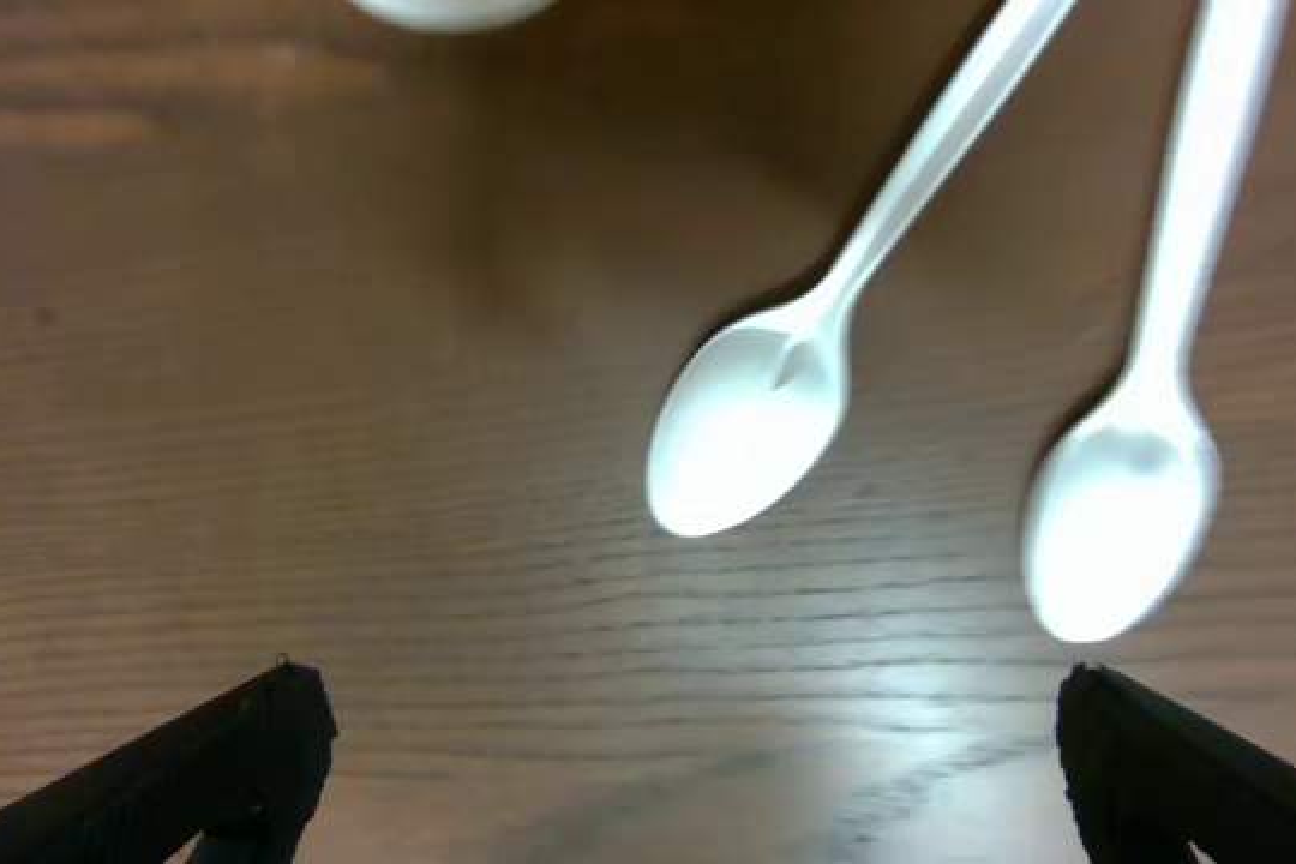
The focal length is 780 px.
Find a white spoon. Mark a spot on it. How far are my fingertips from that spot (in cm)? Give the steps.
Where the fingertips would meet: at (676, 709), depth ≈ 9.5 cm
White spoon: at (1124, 493), depth ≈ 18.0 cm
Forward = object depth − fingertip depth = 18.0 − 9.5 = 8.5 cm
Right of the fingertips ≈ 10.3 cm
Down from the fingertips ≈ -2.0 cm
Straight-line distance = √(forward² + right² + down²) = √(8.5² + 10.3² + (-2.0)²) = 13.5 cm
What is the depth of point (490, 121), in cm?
17.4
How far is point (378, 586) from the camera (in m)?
0.204
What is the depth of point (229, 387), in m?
0.194
